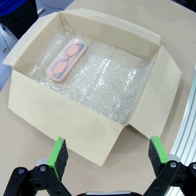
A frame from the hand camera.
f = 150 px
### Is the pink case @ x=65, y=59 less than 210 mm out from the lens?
No.

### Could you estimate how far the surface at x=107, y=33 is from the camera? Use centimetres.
44.9 cm.

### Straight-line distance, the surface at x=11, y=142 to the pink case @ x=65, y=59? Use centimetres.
Straight line: 31.8 cm.

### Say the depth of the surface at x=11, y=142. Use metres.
About 0.401 m.

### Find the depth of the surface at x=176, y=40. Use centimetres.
Approximately 50.7 cm.

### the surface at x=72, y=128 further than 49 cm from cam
No.

